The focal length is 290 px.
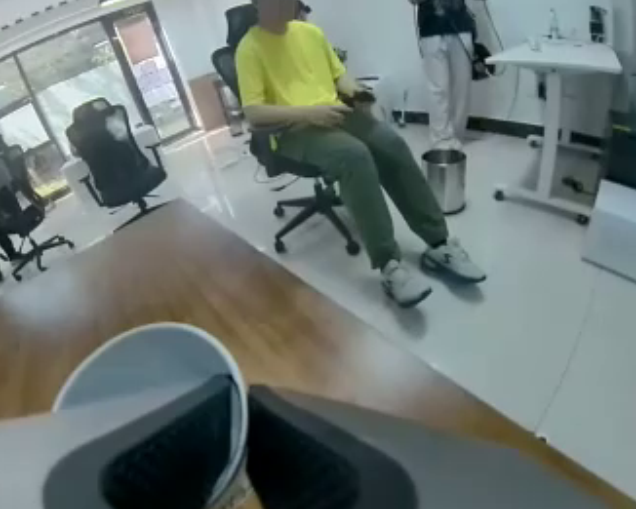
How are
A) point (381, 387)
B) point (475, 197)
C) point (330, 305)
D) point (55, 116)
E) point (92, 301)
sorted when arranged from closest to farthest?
point (381, 387)
point (330, 305)
point (92, 301)
point (475, 197)
point (55, 116)

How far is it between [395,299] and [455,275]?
28.1cm

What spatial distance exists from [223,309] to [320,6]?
359.3 centimetres

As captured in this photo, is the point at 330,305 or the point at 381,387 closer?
the point at 381,387

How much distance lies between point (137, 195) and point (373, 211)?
1.576 metres

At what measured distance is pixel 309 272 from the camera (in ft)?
4.834

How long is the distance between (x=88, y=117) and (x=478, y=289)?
2577 millimetres

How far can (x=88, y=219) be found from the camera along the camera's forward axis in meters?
2.546

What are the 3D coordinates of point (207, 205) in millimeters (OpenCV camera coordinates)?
(-889, -397, 2254)

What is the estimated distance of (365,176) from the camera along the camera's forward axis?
1.134 metres

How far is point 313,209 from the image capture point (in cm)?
161.9

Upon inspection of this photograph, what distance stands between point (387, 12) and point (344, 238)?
7.476 feet

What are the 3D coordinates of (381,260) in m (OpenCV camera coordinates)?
(0.260, 0.025, 1.240)

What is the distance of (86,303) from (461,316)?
1.201m

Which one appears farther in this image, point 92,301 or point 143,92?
point 143,92

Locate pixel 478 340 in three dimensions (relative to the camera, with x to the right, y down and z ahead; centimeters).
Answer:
(58.4, 30.7, 104.3)

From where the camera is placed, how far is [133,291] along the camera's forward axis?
349mm

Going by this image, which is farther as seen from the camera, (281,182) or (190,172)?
(190,172)

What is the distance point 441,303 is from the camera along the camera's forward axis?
1.205 meters

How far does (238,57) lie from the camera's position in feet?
3.468

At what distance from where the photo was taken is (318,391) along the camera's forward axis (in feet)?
0.737

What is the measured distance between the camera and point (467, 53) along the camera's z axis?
1.834 meters

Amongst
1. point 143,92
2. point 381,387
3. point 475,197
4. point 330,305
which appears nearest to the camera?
point 381,387
